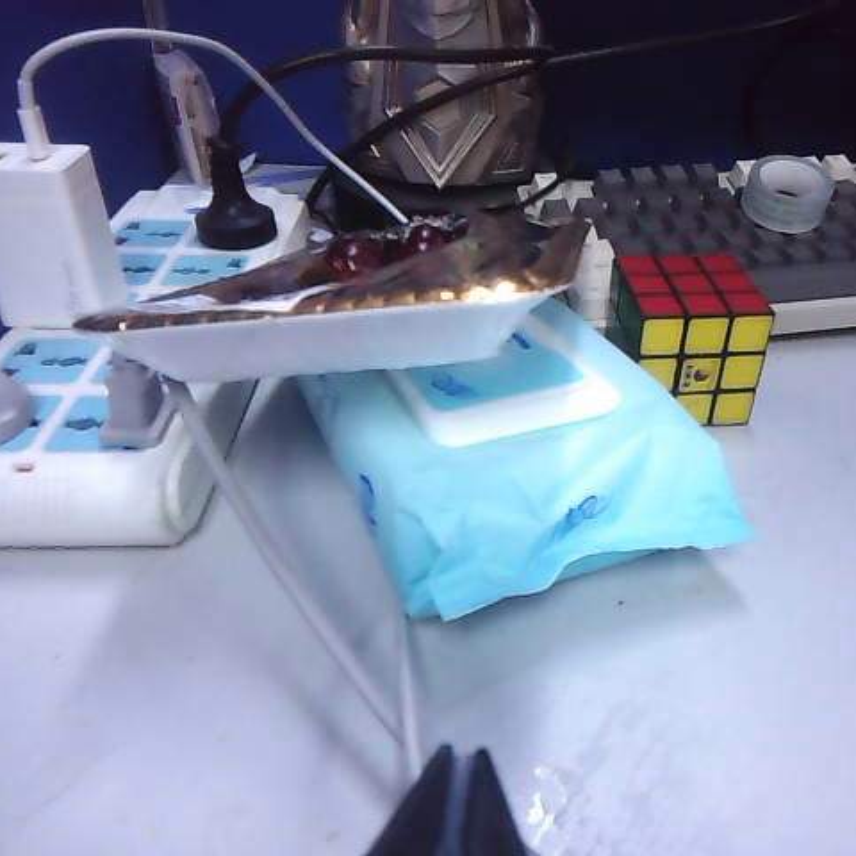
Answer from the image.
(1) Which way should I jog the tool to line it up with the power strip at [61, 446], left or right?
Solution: Left
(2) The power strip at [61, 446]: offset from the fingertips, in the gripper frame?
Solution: Left: 158 mm, down: 62 mm, forward: 177 mm
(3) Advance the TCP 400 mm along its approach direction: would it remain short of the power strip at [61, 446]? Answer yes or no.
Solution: No
